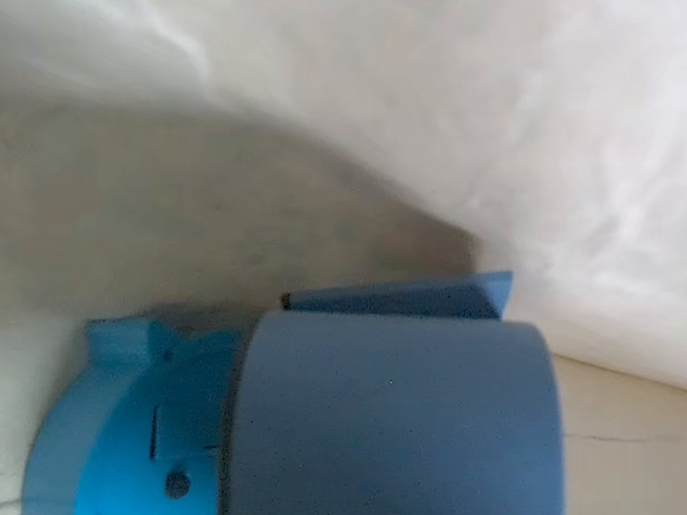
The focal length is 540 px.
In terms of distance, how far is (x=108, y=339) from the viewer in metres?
0.18

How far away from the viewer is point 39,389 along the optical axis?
180 millimetres

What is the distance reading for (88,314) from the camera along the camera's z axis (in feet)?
0.61

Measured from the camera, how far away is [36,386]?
0.588 feet

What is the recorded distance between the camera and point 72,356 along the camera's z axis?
18.8cm
